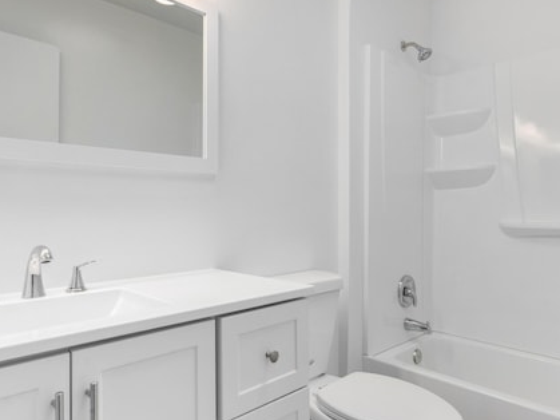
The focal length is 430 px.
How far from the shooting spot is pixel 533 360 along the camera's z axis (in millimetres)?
2137

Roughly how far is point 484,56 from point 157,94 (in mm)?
1918

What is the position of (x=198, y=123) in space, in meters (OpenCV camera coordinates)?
(-0.28, -0.30, 1.47)

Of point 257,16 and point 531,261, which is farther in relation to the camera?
point 531,261

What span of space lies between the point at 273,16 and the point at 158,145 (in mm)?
782

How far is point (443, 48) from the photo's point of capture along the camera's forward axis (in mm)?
2582

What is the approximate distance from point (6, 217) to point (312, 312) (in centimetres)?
107

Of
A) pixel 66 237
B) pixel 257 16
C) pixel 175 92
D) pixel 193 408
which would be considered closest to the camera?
pixel 193 408

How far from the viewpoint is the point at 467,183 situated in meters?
2.40

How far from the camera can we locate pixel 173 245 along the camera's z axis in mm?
1419

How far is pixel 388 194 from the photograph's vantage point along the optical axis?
2.21 m

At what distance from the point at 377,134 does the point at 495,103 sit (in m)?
0.71

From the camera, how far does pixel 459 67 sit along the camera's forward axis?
2509 mm

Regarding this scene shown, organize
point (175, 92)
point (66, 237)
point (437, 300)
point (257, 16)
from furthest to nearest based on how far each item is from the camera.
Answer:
1. point (437, 300)
2. point (257, 16)
3. point (175, 92)
4. point (66, 237)

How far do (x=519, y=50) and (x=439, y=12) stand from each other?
1.83 feet

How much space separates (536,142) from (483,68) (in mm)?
500

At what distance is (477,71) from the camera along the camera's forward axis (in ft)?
7.78

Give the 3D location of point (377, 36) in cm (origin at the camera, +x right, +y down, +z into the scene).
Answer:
(50, -89, 220)

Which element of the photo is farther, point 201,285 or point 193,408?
point 201,285

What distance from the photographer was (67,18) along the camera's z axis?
1.20m

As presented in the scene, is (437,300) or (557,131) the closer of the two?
(557,131)

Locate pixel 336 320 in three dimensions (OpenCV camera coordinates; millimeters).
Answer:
(235, 465, 1804)

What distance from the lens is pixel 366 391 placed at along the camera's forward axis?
150 cm
